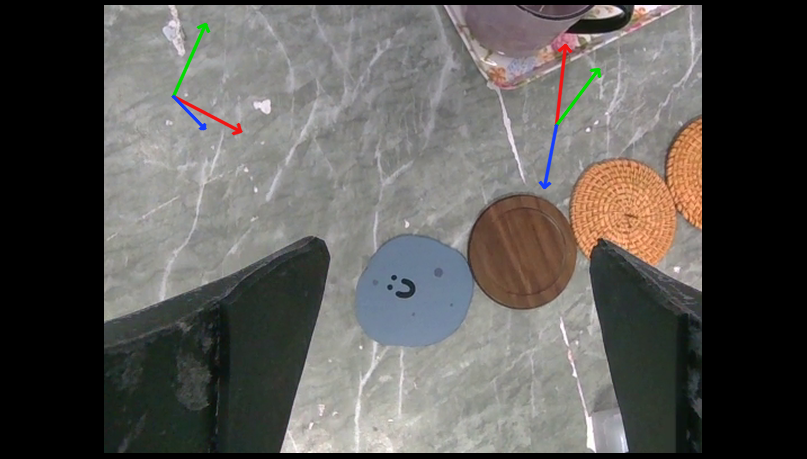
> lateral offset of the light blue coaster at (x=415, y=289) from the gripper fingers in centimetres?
Left 4.0 centimetres
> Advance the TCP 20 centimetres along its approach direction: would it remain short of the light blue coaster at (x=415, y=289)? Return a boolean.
False
